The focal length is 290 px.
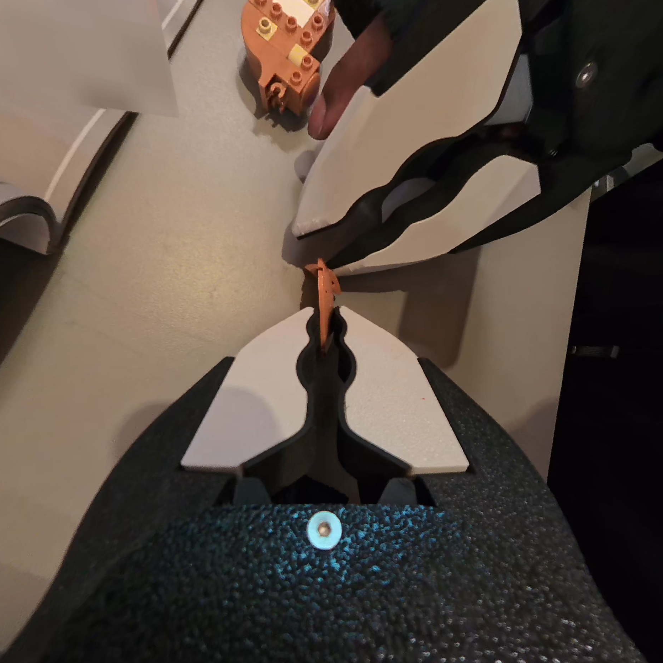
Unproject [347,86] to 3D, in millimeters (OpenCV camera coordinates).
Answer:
(6, -90, 106)

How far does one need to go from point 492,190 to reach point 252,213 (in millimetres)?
104

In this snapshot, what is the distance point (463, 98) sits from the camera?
91 mm

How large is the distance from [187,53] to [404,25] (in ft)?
0.343

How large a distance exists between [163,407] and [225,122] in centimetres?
13.1

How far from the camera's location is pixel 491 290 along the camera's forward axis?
0.199m

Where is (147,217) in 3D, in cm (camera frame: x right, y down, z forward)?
(-7.7, -4.7, 11.9)

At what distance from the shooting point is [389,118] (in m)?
0.092

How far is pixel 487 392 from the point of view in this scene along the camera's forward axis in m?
0.191

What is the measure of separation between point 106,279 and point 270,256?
0.220 ft

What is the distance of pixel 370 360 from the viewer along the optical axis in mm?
93

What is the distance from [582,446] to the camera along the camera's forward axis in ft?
0.663

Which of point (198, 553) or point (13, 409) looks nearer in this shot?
point (198, 553)

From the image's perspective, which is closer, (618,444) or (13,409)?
(13,409)

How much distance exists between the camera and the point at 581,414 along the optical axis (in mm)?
208

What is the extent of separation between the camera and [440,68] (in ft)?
0.279

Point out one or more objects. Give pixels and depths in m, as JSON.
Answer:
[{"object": "pale grey table", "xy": [142, 289], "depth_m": 0.117}]

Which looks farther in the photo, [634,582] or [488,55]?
[634,582]
